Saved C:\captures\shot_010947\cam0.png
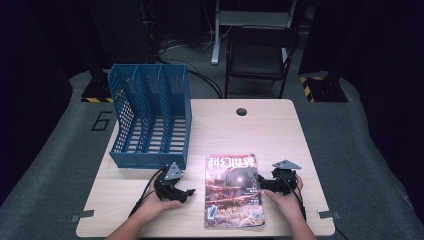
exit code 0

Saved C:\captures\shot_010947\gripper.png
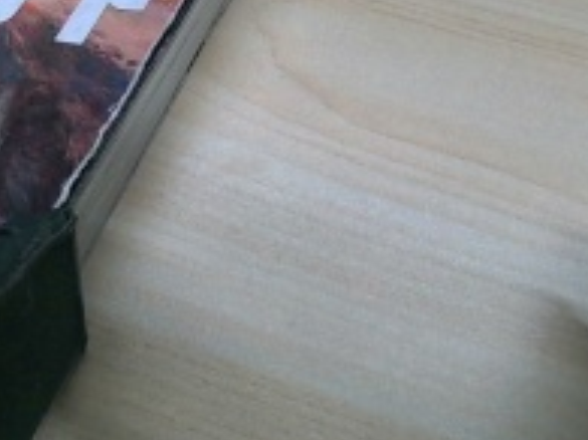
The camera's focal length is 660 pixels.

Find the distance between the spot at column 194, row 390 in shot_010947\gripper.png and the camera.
About 9.8 centimetres.

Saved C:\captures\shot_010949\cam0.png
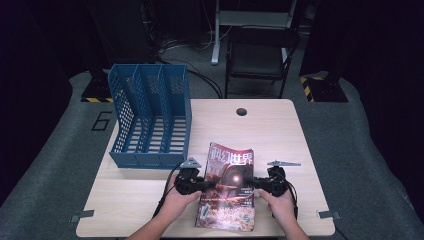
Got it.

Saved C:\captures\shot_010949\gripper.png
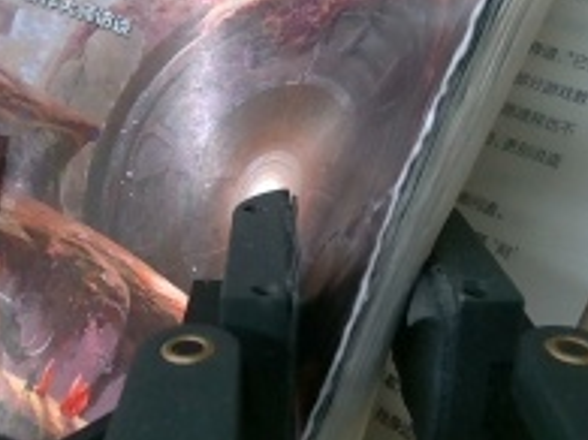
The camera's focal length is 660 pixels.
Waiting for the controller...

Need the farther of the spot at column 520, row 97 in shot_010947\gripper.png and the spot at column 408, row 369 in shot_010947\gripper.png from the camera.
I'd go with the spot at column 520, row 97 in shot_010947\gripper.png.

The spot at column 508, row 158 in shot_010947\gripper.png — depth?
About 11.6 centimetres from the camera.

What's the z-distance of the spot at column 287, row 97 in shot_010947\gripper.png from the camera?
The depth is 12.3 centimetres.

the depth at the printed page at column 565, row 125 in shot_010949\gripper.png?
It's about 15.2 centimetres away.

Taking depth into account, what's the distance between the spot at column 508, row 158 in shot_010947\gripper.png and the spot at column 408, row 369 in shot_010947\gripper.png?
That's roughly 4.3 centimetres.

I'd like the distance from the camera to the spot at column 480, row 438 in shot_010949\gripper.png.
Approximately 7.5 centimetres.

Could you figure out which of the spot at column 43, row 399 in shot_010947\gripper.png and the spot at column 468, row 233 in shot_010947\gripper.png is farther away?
The spot at column 468, row 233 in shot_010947\gripper.png, I'd say.

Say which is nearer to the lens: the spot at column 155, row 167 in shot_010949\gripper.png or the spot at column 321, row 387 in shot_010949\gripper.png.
Closer: the spot at column 321, row 387 in shot_010949\gripper.png

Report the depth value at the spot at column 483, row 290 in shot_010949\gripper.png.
About 7.4 centimetres from the camera.

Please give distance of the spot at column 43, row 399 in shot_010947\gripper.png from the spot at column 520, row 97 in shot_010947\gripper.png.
Straight line: 9.6 centimetres.

